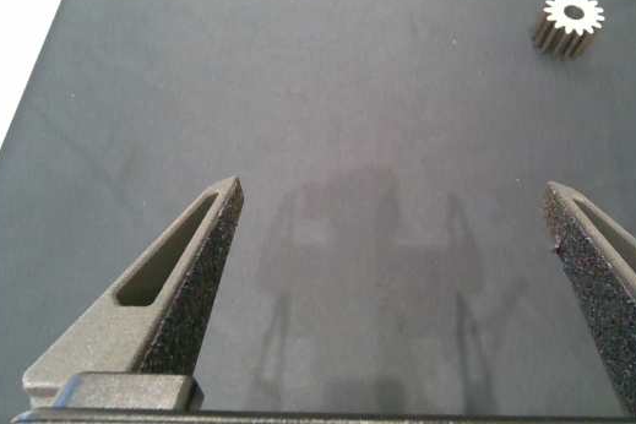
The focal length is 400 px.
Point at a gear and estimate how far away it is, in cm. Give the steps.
Position in the image: (567, 26)
Edges: (541, 11), (593, 37)
Apparent size = √((593 − 541)² + (37 − 11)²) = 58 px
Real size ≈ 4.0 cm
Depth = focal length × real size ÷ apparent size = 400 × 4.0 ÷ 58 = 27.6 cm
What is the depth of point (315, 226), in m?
0.249
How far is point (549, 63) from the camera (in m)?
0.297
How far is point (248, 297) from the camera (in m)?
0.232
